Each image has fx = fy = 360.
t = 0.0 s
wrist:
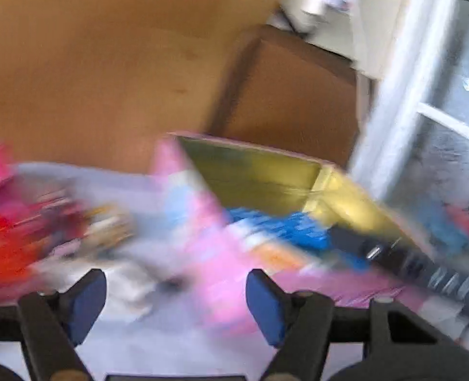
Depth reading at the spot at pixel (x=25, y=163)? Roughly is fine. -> 417 mm.
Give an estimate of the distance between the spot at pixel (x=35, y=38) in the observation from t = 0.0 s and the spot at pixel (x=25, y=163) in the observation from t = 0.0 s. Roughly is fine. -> 167 mm.
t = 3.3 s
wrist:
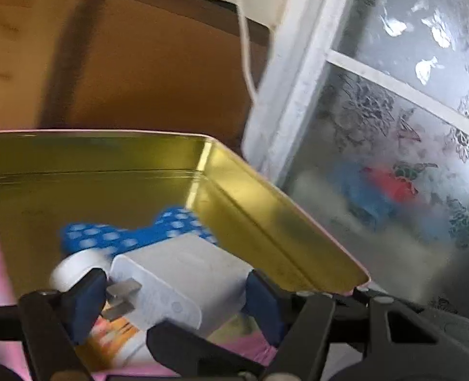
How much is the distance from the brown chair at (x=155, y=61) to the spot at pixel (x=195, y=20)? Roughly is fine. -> 79 mm.
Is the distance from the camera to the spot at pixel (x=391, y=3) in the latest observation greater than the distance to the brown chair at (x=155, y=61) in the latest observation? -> Yes.
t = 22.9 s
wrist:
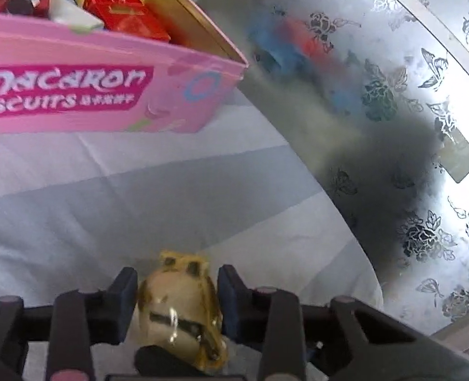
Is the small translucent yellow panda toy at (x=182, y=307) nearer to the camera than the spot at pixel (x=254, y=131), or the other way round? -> The small translucent yellow panda toy at (x=182, y=307).
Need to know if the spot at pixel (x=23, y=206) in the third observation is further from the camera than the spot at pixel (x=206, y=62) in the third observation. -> No.
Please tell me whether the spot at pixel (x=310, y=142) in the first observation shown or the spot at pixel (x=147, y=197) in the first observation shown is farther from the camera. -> The spot at pixel (x=310, y=142) in the first observation shown.
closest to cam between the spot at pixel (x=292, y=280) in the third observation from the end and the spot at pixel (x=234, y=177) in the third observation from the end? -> The spot at pixel (x=292, y=280) in the third observation from the end.
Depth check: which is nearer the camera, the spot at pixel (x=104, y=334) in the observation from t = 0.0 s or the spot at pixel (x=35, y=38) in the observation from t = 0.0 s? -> The spot at pixel (x=104, y=334) in the observation from t = 0.0 s.
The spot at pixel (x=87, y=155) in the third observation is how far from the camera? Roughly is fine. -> 192 mm.
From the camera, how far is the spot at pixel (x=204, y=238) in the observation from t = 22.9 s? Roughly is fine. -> 215 mm.
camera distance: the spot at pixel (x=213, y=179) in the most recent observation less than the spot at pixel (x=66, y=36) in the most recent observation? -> No.
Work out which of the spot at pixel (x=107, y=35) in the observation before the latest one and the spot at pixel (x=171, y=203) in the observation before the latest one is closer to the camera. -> The spot at pixel (x=107, y=35) in the observation before the latest one.
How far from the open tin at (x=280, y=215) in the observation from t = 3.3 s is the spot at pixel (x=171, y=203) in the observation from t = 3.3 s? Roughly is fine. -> 139 mm.
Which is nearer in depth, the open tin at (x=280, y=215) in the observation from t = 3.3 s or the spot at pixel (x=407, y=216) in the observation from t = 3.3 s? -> The open tin at (x=280, y=215) in the observation from t = 3.3 s.
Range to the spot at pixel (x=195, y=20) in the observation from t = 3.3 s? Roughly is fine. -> 436 mm.
